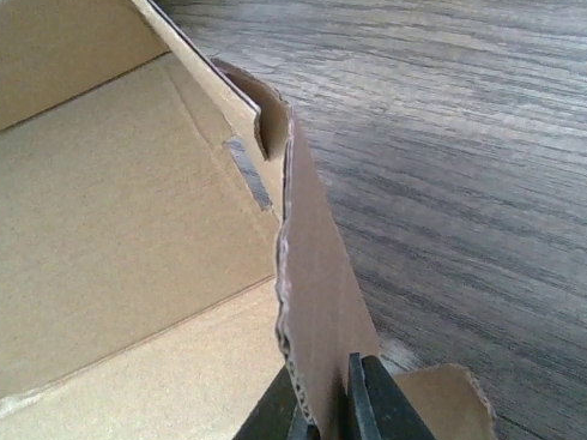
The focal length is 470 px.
### What's the camera's distance to the spot at pixel (x=585, y=235)? [millimeters]
about 148 millimeters

### Give the depth of the spot at pixel (x=237, y=203) relative to the camera. [millimeters]
about 157 millimeters

### Report the depth value at the spot at pixel (x=460, y=393). [millimeters]
about 138 millimeters

### What's the z-distance of the spot at pixel (x=415, y=317) from the camera? [millimeters]
about 157 millimeters

### depth from camera for the spot at pixel (x=133, y=228)
[millimeters]
about 159 millimeters

### Let me know the depth of the spot at pixel (x=458, y=390). [millimeters]
about 139 millimeters

### So how far away from us is the spot at pixel (x=542, y=269) in this picture? [millimeters]
about 149 millimeters

### How far do you reckon the spot at pixel (x=585, y=235) is from the spot at pixel (x=237, y=203)? [millimeters]
about 116 millimeters

